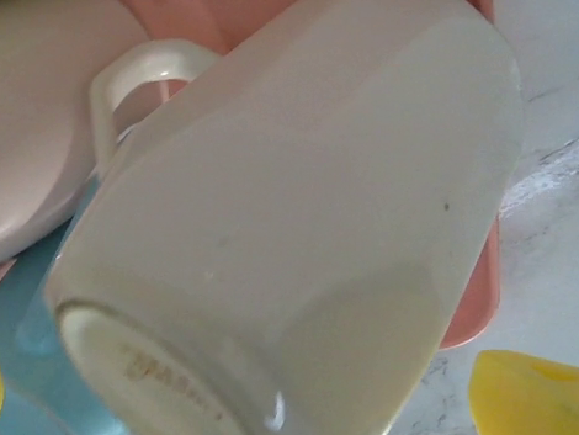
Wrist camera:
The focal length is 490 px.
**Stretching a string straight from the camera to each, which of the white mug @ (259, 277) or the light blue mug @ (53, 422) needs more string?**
The light blue mug.

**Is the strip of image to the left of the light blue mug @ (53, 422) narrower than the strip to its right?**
Yes.

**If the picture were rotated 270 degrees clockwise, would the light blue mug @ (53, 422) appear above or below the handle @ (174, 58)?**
Below.

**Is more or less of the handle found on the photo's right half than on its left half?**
Less.

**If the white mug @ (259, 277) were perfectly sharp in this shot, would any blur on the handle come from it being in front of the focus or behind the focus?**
Behind the focus.

